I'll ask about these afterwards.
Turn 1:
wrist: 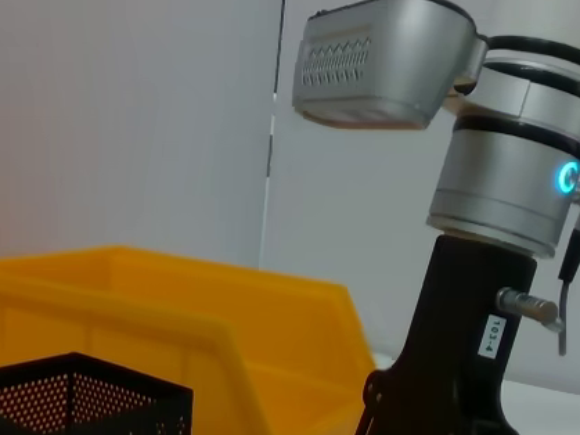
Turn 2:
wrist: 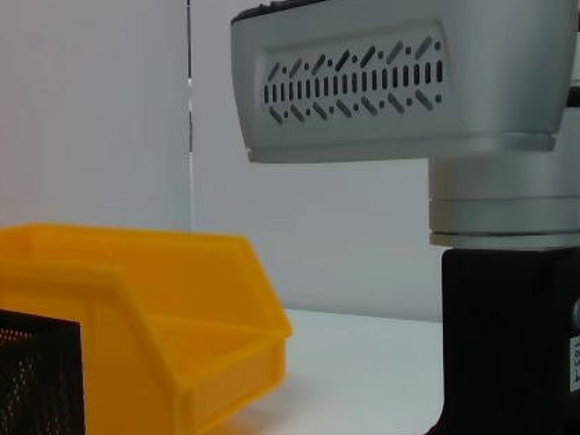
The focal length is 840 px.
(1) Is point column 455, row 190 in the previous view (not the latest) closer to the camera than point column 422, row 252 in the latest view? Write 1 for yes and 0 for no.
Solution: 1
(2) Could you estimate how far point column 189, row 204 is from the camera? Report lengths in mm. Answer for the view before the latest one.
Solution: 749 mm.
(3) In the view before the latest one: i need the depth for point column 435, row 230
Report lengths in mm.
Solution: 815 mm.
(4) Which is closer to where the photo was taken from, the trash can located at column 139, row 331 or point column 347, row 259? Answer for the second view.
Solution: The trash can located at column 139, row 331.
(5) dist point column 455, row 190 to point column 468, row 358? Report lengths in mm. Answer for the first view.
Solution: 66 mm.
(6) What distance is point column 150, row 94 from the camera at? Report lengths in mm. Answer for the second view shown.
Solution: 840 mm.
